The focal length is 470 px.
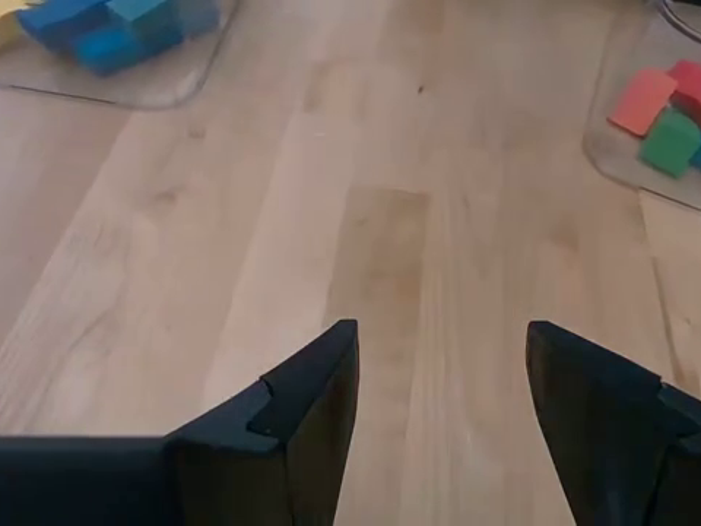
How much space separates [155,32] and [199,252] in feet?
0.54

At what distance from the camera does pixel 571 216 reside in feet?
0.93

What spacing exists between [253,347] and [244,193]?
0.09 metres

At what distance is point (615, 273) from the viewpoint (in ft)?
0.86

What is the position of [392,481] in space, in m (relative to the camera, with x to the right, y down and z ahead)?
(0.019, 0.095, 0.204)

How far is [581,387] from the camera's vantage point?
0.249 ft

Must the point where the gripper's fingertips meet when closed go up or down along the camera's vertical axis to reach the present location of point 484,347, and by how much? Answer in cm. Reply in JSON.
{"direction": "down", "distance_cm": 2.3}

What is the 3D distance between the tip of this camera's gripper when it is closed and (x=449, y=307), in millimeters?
144

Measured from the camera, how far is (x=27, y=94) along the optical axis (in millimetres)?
310

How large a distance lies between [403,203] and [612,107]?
0.19 m

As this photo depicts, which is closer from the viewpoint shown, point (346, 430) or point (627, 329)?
point (346, 430)

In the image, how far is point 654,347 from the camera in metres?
0.24

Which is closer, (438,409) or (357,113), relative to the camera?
(438,409)

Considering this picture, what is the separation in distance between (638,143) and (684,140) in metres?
0.03

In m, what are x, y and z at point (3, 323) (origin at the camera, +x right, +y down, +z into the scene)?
(-0.160, 0.028, 0.235)

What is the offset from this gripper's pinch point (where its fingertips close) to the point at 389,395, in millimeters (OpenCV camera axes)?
(-3, 42, 116)

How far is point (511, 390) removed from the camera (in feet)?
0.74

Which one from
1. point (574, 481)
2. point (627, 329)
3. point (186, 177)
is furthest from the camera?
point (186, 177)

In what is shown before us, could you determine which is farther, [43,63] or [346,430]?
[43,63]

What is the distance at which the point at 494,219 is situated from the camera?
279mm

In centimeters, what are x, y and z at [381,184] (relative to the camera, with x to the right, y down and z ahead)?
(2.0, -4.7, 28.8)

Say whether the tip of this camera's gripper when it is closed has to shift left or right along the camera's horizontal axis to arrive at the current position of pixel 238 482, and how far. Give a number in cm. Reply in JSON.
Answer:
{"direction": "left", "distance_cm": 3.3}

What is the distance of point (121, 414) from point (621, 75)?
40.9 cm

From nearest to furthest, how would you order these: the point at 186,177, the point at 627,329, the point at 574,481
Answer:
1. the point at 574,481
2. the point at 627,329
3. the point at 186,177

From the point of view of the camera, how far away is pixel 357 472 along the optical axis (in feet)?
0.68

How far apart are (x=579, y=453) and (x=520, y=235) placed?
0.695 feet

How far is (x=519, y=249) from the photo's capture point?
269mm
